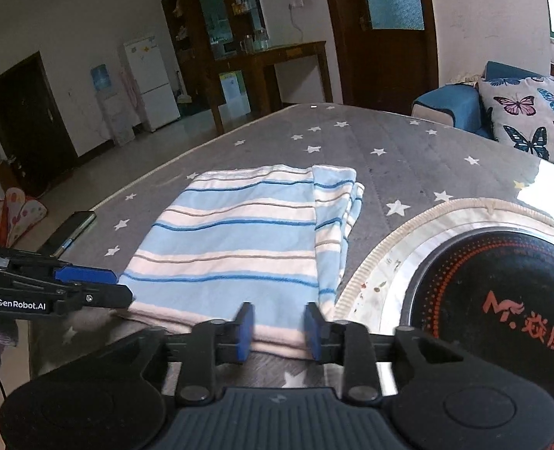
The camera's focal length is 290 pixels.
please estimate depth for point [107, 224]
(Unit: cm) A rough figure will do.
39

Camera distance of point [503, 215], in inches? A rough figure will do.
9

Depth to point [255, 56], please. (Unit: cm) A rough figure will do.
178

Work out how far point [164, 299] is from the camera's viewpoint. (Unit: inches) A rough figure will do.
8

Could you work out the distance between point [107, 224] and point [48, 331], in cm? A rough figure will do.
20

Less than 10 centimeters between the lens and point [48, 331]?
no

